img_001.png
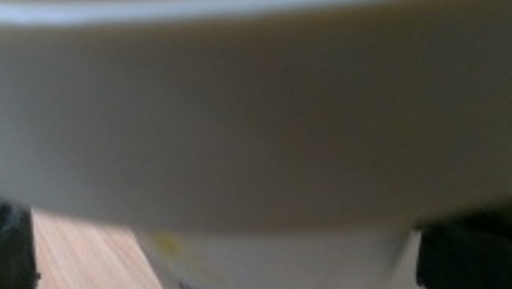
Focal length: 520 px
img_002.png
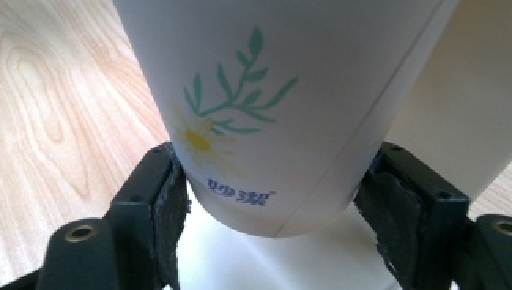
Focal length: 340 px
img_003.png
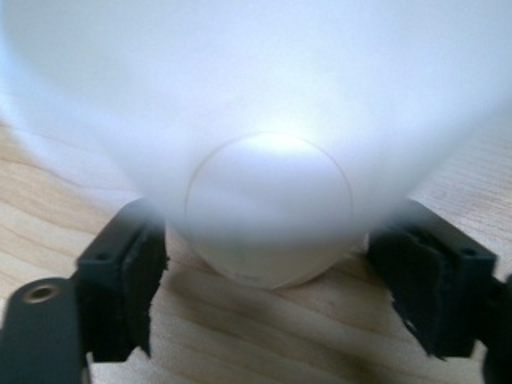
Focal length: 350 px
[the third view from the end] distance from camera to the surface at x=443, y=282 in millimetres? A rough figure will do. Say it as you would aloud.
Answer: ninety-four millimetres
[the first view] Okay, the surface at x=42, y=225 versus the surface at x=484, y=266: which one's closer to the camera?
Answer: the surface at x=484, y=266
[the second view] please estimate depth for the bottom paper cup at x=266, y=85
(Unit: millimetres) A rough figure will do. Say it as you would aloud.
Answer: fifty-one millimetres
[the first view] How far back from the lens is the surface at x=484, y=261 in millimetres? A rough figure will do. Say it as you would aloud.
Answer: eighty-five millimetres
